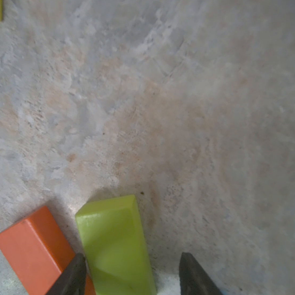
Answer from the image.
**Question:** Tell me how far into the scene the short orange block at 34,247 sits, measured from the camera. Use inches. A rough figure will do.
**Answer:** about 4 in

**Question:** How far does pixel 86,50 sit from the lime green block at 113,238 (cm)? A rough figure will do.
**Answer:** about 9 cm

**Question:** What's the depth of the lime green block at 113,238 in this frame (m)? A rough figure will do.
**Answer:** about 0.08 m

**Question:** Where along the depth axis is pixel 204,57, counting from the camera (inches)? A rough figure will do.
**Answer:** about 4 in

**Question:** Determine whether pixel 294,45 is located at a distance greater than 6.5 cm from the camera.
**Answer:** yes

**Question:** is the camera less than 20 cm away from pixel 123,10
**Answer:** yes

